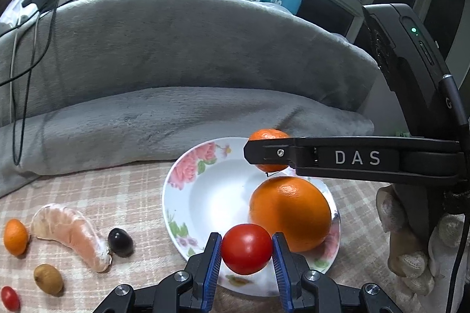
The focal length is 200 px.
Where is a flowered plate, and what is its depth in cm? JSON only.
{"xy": [210, 185], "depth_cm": 20.9}
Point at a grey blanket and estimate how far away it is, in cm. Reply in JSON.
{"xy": [123, 43], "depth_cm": 14.4}
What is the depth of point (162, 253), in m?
0.161
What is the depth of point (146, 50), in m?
0.164
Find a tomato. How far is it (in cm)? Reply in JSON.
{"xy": [246, 247], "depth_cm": 10.6}
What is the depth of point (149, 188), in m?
0.200
